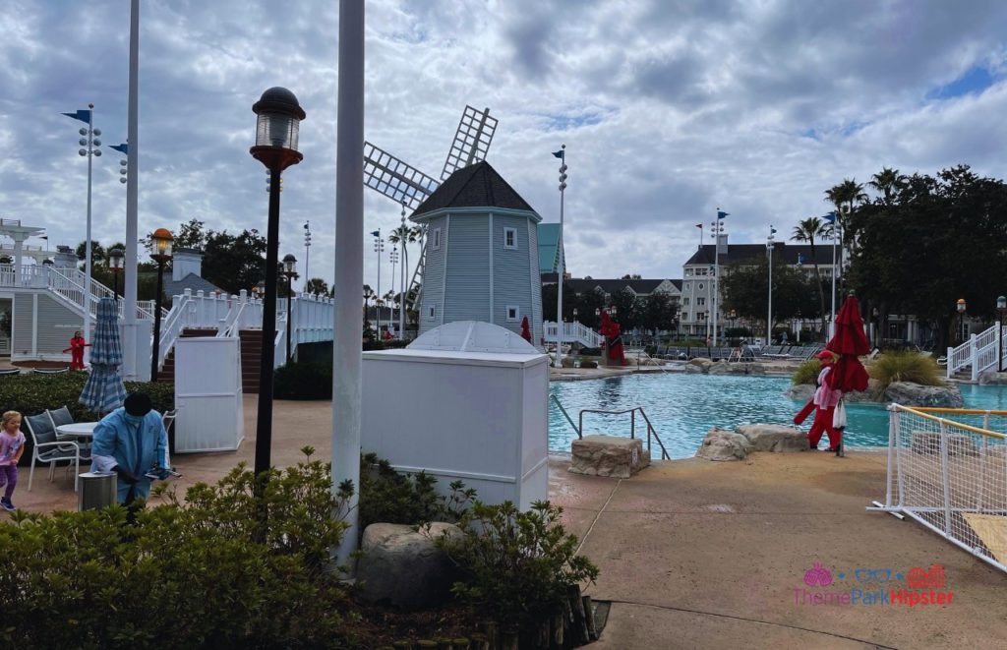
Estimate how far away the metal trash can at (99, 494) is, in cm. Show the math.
Opposite edges: (96, 472), (96, 509)
Physical span ≈ 24.3 cm
Apparent span = 509 - 472 = 37 px
Focal length ≈ 660 px
Depth = focal length * physical span / apparent span = 660 * 24.3 / 37 = 433.5 cm
